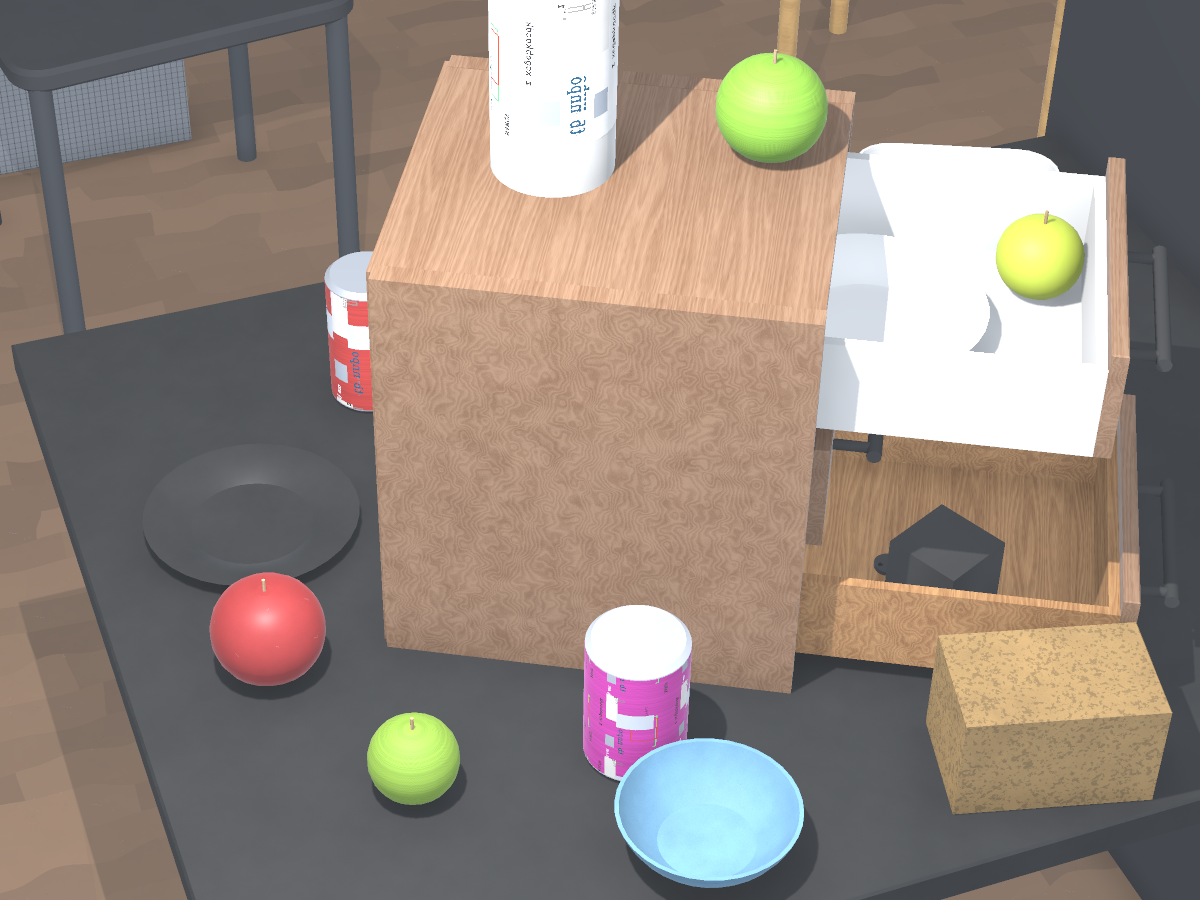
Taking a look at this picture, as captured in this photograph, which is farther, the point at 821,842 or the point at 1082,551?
the point at 1082,551

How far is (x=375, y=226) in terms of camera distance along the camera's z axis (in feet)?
11.556

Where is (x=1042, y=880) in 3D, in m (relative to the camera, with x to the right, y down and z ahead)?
(0.462, 0.449, 2.630)

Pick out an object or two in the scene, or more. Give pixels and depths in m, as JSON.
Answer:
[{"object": "box", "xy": [1046, 717], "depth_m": 1.711}, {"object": "bowl", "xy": [709, 812], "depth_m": 1.753}]

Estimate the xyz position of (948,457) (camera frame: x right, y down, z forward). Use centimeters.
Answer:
(27.8, 0.6, 201.3)

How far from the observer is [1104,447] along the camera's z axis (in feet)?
5.557

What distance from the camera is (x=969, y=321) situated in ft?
5.857

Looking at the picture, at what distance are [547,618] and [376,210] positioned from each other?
5.900ft

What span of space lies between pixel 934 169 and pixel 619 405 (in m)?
0.324

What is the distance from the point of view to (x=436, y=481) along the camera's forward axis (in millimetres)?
1768

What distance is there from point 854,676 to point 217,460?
54.3 centimetres

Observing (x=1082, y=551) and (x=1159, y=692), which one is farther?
(x=1082, y=551)

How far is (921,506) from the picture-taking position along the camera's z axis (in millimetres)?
1983

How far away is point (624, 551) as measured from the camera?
178.4 cm

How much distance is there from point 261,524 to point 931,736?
550 millimetres

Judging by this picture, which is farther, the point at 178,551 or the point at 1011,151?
the point at 1011,151

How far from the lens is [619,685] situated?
171.4cm

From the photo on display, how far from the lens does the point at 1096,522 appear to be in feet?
6.405
